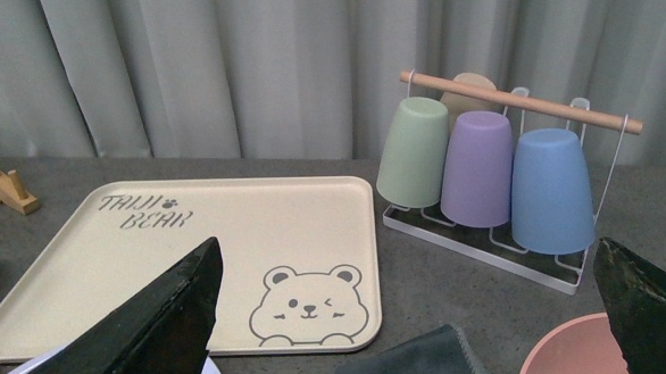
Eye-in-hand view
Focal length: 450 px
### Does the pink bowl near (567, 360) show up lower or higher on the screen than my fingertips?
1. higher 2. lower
2. lower

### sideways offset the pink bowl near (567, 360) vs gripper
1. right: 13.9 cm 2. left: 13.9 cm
1. right: 13.9 cm

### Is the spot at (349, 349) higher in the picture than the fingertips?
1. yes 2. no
2. no

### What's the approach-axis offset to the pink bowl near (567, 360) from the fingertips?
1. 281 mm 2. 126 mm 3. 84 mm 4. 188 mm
2. 126 mm

